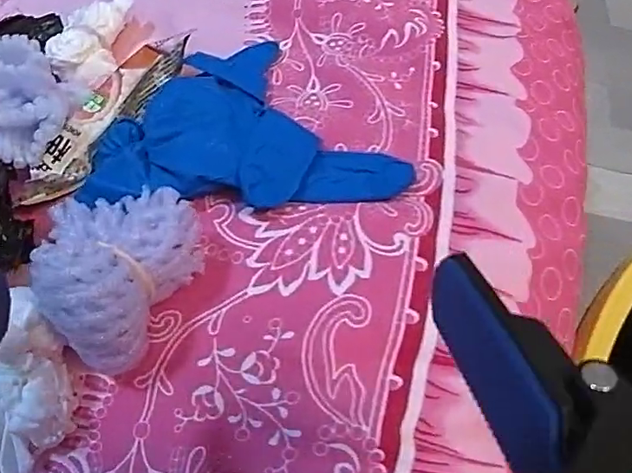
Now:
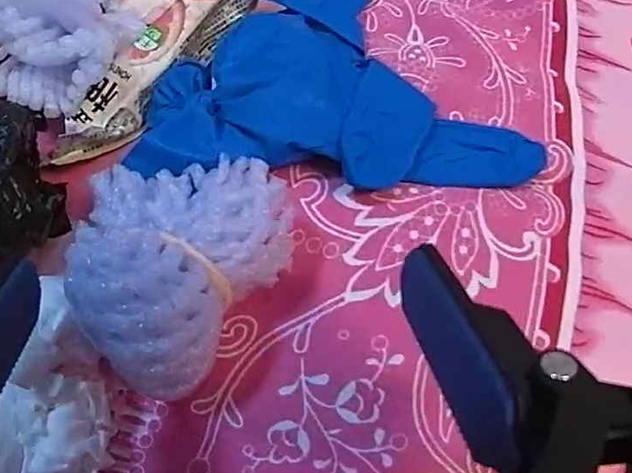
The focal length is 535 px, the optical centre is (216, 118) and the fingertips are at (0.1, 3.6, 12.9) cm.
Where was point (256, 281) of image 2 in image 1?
[175, 280]
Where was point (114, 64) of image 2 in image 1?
[66, 124]
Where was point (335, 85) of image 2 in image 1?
[235, 130]
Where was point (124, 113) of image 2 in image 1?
[76, 163]
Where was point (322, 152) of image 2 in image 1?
[226, 183]
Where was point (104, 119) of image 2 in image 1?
[61, 168]
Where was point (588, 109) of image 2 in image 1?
[462, 131]
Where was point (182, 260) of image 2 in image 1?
[113, 259]
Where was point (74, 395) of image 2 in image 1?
[42, 371]
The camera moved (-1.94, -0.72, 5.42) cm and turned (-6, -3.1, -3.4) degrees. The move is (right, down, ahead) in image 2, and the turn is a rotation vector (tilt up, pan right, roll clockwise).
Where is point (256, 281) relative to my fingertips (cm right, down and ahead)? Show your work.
In image 1: (175, 280)
Lens distortion: small
Corrected for the turn = (175, 280) rotated by (6, 3.1, 3.4) degrees = (197, 218)
Shift in y = 218 - 281 = -63 px
Pixels from centre = 218 - 118 = 100 px
Depth = (focal length × move down - pixels from centre × move ahead) / shift = (535 × (-0.72) - 100 × 5.42) / (-63) = (-385.2 - 542) / (-63) = -927.2 / (-63) = 14.7 cm
Right of the camera ≈ 1.1 cm
Down from the camera ≈ 4.7 cm
From the fingertips = (right, down, depth) - fingertips = (1.1, 4.7, 14.7) - (0.1, 3.6, 12.9) = (1.0, 1.1, 1.8) cm
Between the fingers? maybe
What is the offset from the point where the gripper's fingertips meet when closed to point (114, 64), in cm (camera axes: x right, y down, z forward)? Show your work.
In image 1: (66, 124)
Lens distortion: too large to triangulate
Estimated depth ≈ 21.6 cm
Right of the camera = (x - centre x) × depth / focal length = (114 - 216) × 21.6 / 535 = -4.1 cm
Down from the camera = (y - centre y) × depth / focal length = (64 - 118) × 21.6 / 535 = -2.2 cm
From the fingertips = (right, down, depth) - fingertips = (-4.1, -2.2, 21.6) - (0.1, 3.6, 12.9) = (-4.2, -5.8, 8.7) cm
Between the fingers? no
